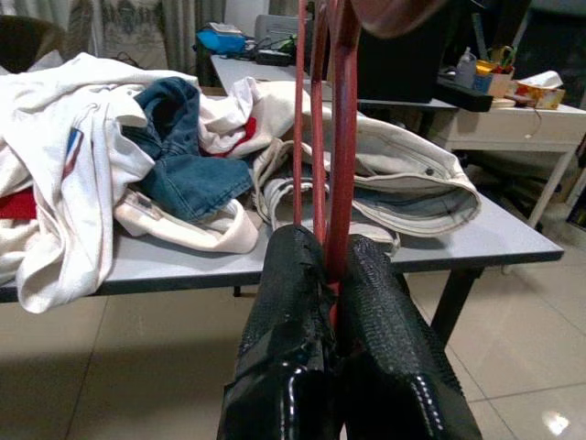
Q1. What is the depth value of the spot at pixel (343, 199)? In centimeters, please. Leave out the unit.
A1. 7.1

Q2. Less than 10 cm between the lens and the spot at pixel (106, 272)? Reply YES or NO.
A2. NO.

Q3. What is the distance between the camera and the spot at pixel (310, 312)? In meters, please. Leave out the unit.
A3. 0.060

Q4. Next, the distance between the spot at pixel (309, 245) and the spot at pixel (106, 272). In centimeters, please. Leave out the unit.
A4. 28.2

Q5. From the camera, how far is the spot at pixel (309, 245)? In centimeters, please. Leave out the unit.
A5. 7.8

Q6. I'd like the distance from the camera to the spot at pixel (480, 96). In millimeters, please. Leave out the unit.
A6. 1013

